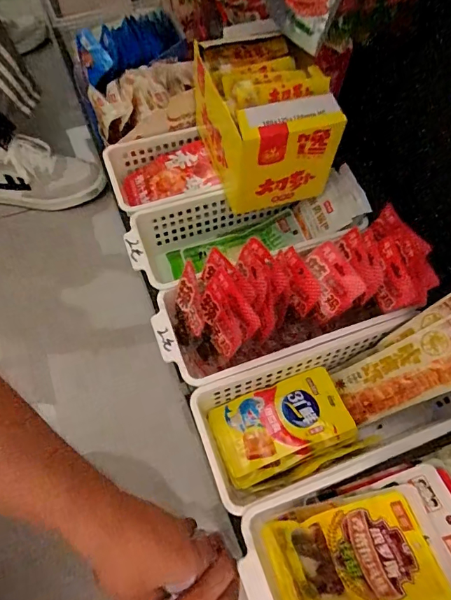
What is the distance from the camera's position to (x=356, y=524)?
0.380 meters

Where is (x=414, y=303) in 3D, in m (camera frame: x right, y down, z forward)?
(0.209, 0.003, 0.455)

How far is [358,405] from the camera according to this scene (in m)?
0.486

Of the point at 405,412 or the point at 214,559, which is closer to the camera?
the point at 214,559

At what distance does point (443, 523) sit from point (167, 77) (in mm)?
655

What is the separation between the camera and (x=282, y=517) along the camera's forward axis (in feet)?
1.436

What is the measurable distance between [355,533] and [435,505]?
0.263 feet

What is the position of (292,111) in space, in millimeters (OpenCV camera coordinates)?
(72, -202, 441)

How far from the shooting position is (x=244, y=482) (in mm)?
436

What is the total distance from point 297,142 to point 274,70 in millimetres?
110

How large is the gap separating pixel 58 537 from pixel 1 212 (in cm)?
60.3

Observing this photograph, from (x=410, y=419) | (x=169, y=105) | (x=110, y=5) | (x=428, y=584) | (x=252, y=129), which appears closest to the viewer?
(x=428, y=584)

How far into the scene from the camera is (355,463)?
1.312ft

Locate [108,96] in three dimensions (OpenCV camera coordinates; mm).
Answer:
(-165, -288, 581)

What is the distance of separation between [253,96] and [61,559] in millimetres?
655

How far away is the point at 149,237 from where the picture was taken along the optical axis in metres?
0.574

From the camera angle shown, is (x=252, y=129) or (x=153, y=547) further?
(x=252, y=129)

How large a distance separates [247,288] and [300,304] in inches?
2.97

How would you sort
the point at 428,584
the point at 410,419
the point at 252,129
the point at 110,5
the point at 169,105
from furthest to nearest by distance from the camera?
the point at 110,5 → the point at 169,105 → the point at 410,419 → the point at 252,129 → the point at 428,584

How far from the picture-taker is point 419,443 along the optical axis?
404 millimetres

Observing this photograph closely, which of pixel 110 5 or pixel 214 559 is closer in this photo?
pixel 214 559

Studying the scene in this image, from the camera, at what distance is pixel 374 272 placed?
457 mm

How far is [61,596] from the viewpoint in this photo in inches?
21.97
